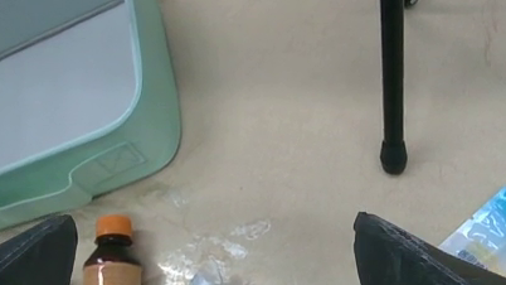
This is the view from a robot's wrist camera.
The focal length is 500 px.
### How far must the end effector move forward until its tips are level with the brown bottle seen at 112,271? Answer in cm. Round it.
9 cm.

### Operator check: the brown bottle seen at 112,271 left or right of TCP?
For the brown bottle seen at 112,271, it's left.

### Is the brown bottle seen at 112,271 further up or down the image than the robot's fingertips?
The brown bottle seen at 112,271 is further down in the image.

